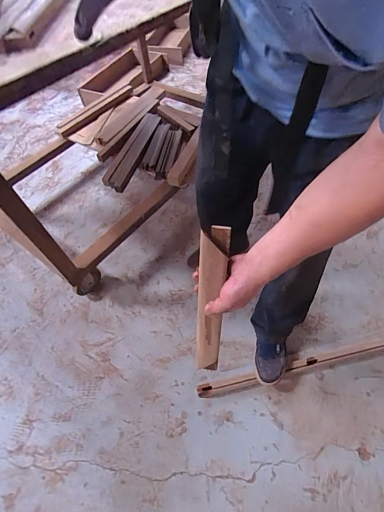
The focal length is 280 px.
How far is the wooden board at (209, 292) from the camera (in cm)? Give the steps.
Edges: (216, 226), (203, 368)
True size: about 26.3 cm
Apparent size = sqrt((216 - 203)^2 + (368 - 226)^2) = 143 px
Depth = focal length * true size / apparent size = 280 * 26.3 / 143 = 51.5 cm
